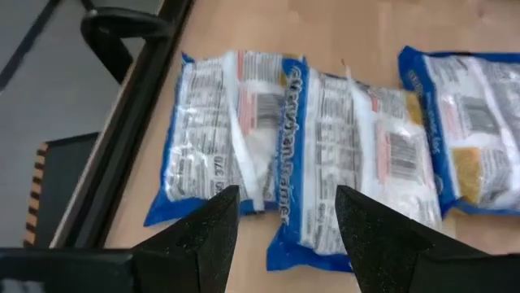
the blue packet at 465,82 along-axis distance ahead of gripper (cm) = 10.0
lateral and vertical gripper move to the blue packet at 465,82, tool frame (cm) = right: 13.8, then up: 3.6
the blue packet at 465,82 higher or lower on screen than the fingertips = higher
